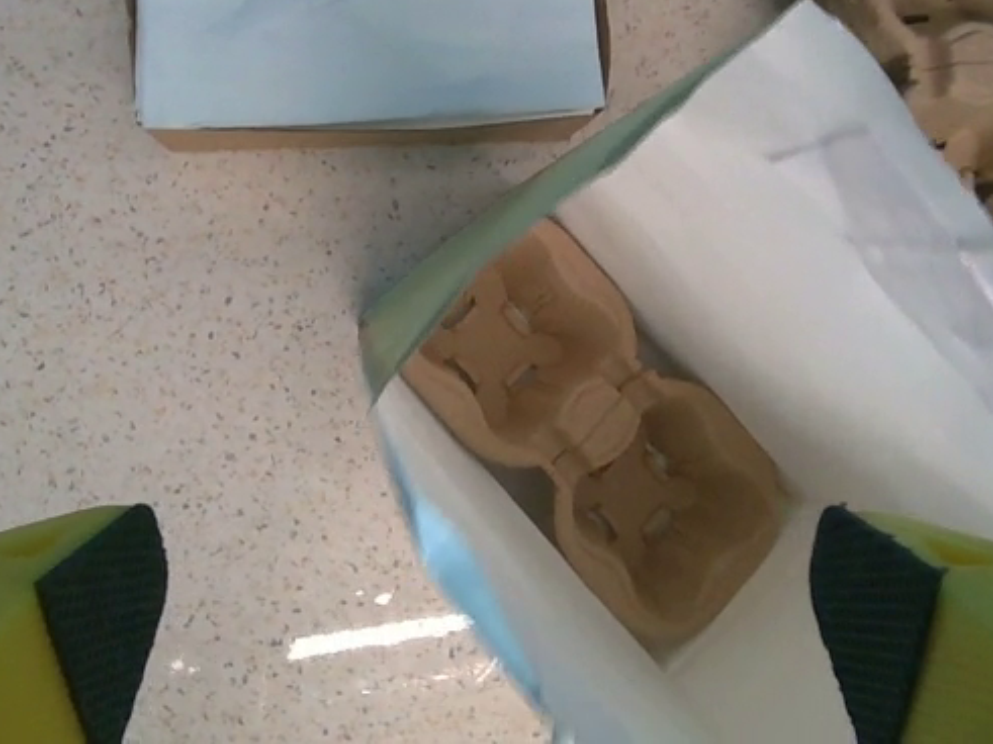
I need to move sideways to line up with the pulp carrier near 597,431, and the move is 50 millimeters to the right.
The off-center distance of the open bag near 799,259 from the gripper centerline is 94 millimeters to the right.
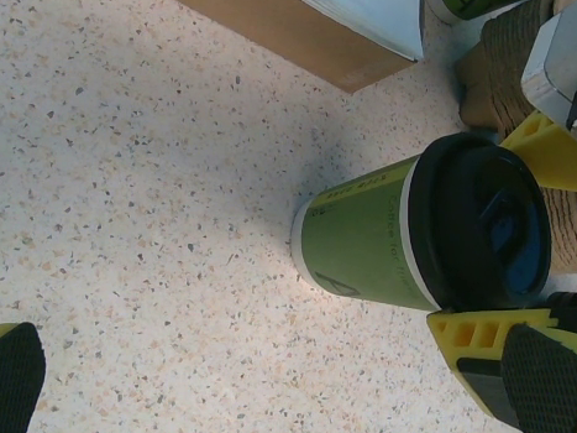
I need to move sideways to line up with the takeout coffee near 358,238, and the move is 41 millimeters to the right.
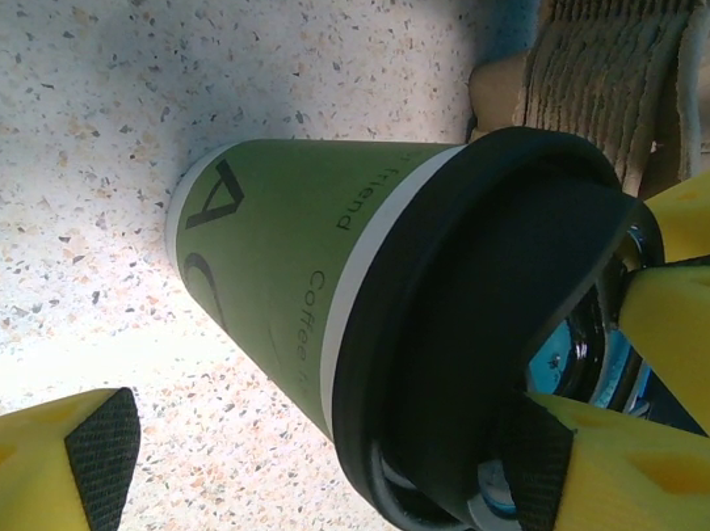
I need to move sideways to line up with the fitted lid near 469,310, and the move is 23 millimeters to the right.
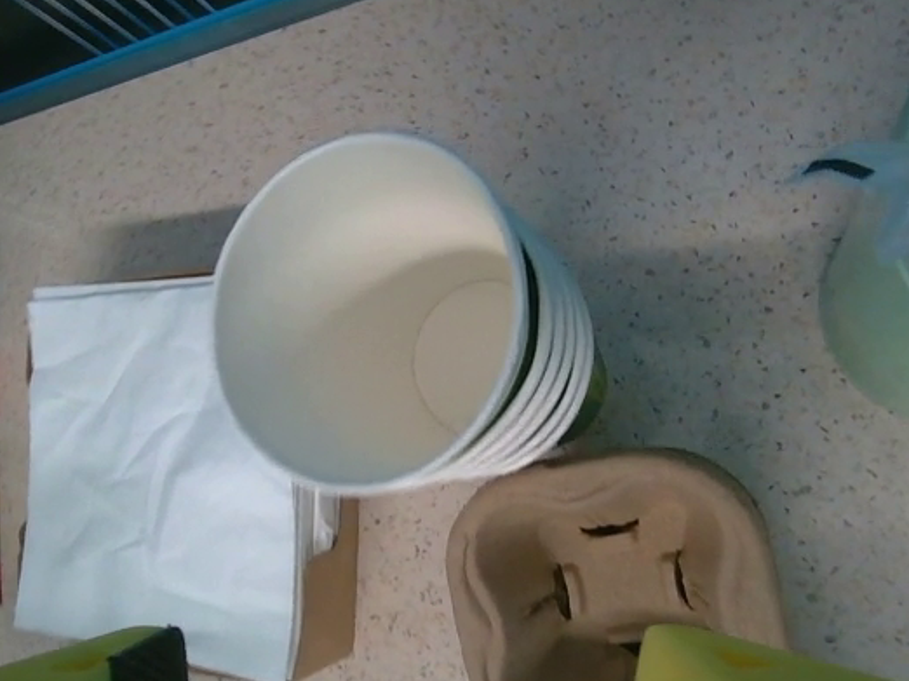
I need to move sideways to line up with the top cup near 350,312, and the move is 17 millimeters to the left.
